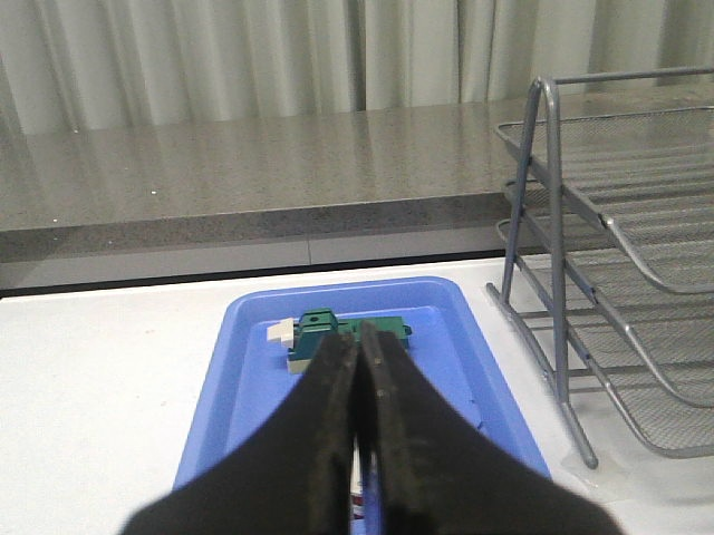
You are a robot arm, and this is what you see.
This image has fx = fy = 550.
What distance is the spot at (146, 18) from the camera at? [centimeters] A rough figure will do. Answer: roughly 116 centimeters
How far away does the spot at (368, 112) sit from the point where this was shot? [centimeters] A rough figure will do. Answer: roughly 125 centimeters
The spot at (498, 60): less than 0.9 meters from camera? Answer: no
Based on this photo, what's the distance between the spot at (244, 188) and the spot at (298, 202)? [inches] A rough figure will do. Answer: roughly 4 inches
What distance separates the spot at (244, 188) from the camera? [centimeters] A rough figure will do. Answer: roughly 80 centimeters
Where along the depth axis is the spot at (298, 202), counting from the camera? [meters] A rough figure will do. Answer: roughly 0.74 meters
